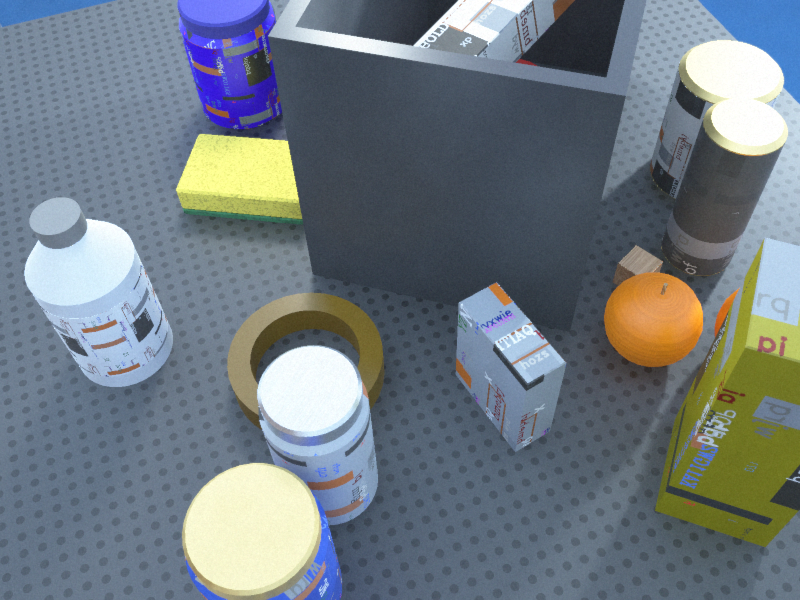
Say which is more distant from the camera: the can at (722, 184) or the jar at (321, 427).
The can
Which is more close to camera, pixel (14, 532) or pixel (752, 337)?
Pixel (752, 337)
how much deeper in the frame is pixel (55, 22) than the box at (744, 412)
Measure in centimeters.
43.6 centimetres
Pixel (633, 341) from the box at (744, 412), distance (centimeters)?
14.7 centimetres
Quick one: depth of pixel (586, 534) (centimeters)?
52.7 centimetres
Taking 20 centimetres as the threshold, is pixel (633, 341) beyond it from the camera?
Yes
